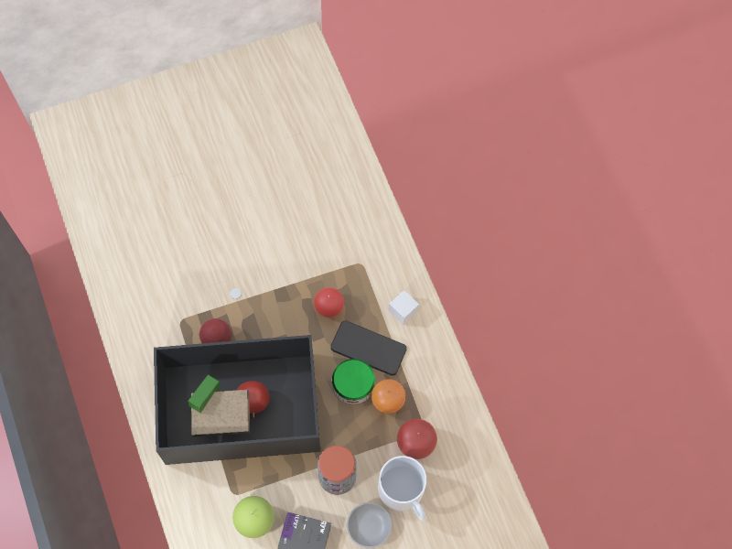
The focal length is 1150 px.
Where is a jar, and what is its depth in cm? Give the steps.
Position in the image: (337, 469)
Edge pixels: (318, 470), (356, 470)
Span in pixels = 356 − 318 = 38 px
Real span ≈ 6.8 cm
Distance from the camera = focal length × real span / span in pixels = 1150 × 6.8 / 38 = 205.8 cm
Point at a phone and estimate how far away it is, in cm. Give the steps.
Position in the image: (369, 348)
Edge pixels: (336, 334), (401, 361)
Span in pixels = √((401 − 336)² + (361 − 334)²) = 70 px
Real span ≈ 14.2 cm
Distance from the camera = focal length × real span / span in pixels = 1150 × 14.2 / 70 = 233.3 cm
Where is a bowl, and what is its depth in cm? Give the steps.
Position in the image: (369, 525)
Edge pixels: (347, 525), (391, 525)
Span in pixels = 391 − 347 = 44 px
Real span ≈ 8.3 cm
Distance from the camera = focal length × real span / span in pixels = 1150 × 8.3 / 44 = 216.9 cm
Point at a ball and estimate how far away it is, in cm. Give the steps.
Position in the image: (215, 331)
Edge pixels: (199, 330), (231, 330)
Span in pixels = 231 − 199 = 32 px
Real span ≈ 6.1 cm
Distance from the camera = focal length × real span / span in pixels = 1150 × 6.1 / 32 = 219.2 cm
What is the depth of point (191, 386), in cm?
227.6
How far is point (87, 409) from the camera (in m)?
2.97
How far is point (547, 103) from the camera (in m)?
3.33
